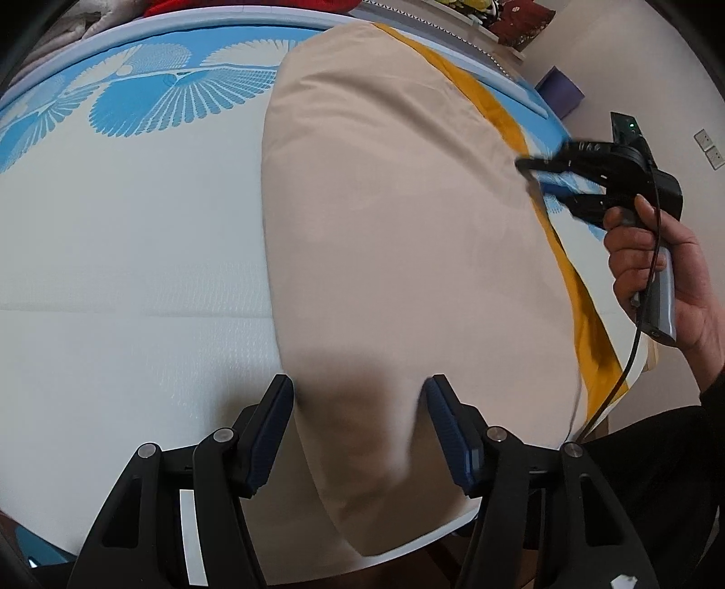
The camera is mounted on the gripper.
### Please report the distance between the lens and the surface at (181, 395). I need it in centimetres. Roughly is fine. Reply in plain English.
The range from the camera to the surface at (181, 395) is 15 centimetres.

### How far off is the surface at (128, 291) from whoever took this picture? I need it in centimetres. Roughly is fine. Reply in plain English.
The surface at (128, 291) has a depth from the camera of 15 centimetres.

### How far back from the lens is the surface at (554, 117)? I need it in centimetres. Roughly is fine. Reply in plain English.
Measured from the camera, the surface at (554, 117) is 71 centimetres away.

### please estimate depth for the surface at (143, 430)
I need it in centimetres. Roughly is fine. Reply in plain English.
The surface at (143, 430) is at a depth of 13 centimetres.

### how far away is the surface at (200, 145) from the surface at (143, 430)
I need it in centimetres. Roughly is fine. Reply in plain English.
Taking depth into account, the surface at (143, 430) and the surface at (200, 145) are 24 centimetres apart.

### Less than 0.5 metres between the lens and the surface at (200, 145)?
yep

